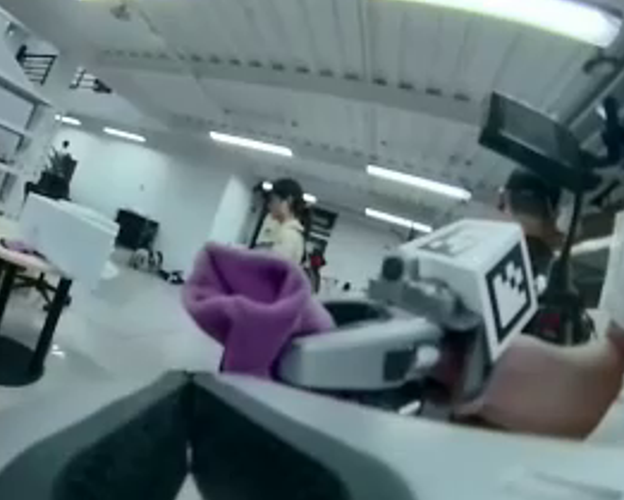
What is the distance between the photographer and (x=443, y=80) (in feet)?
9.080

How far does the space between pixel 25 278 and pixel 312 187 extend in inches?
165.88

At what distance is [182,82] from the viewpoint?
12.740 feet

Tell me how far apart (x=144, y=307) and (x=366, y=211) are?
3.498 m

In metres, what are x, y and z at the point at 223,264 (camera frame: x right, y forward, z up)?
(-0.049, 0.200, -0.009)

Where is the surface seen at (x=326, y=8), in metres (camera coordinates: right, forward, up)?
(0.197, 2.237, 1.636)

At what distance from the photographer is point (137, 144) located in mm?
5163

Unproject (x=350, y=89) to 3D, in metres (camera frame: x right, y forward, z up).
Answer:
(0.396, 3.127, 1.398)

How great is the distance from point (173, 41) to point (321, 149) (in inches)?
99.23

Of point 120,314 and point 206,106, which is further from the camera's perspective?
point 206,106

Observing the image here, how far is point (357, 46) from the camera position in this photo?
260.9 centimetres

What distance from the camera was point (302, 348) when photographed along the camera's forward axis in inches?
7.75

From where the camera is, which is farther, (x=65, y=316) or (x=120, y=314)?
(x=120, y=314)

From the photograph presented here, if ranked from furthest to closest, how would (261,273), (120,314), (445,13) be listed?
(120,314), (445,13), (261,273)

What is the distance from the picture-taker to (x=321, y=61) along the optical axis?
115.58 inches

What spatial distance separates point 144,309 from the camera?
3.762 metres

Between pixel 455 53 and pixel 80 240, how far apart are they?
2.651 meters

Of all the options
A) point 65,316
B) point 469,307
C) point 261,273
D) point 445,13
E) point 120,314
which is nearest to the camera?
point 261,273

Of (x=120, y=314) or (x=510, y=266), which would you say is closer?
(x=510, y=266)

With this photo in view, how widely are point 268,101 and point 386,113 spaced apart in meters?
1.345

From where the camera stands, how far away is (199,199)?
5.153 m

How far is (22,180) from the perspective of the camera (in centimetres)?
296.0

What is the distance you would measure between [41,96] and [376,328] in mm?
3906
